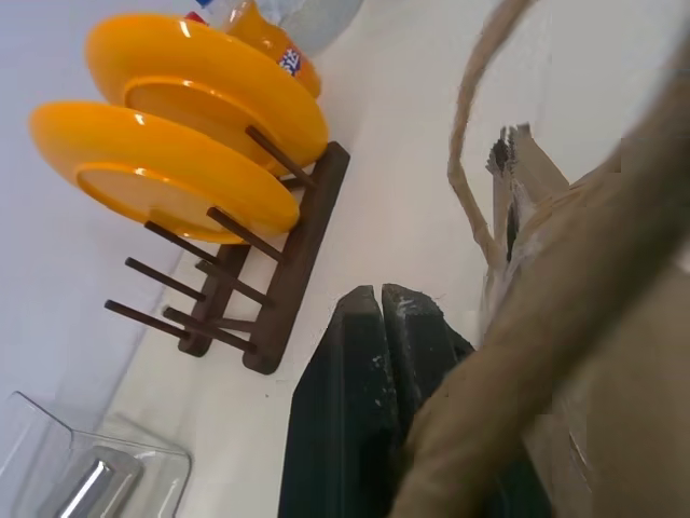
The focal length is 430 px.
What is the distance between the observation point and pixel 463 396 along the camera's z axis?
71mm

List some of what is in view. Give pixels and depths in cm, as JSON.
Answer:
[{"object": "handle strap", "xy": [516, 355], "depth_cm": 8.8}]

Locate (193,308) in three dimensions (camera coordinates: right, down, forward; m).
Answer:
(-0.152, 0.047, 0.425)

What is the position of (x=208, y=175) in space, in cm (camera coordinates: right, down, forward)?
(-8.3, -5.2, 25.8)

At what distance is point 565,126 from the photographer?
0.261 meters

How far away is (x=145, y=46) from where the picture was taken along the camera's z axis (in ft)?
0.883

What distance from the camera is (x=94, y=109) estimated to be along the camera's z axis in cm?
23.2

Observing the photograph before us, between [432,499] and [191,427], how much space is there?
13.16 inches

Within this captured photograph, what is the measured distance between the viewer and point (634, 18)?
0.268m

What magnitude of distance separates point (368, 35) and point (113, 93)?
0.944 ft

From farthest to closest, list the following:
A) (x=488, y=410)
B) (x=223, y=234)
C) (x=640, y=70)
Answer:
(x=223, y=234), (x=640, y=70), (x=488, y=410)

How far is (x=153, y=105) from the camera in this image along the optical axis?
1.014 ft

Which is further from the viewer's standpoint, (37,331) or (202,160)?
(37,331)

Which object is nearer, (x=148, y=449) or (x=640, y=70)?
(x=640, y=70)

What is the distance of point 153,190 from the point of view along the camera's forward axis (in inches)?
11.13

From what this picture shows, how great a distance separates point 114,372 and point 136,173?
28.6cm

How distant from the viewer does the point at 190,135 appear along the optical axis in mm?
239

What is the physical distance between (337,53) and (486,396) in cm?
50.0
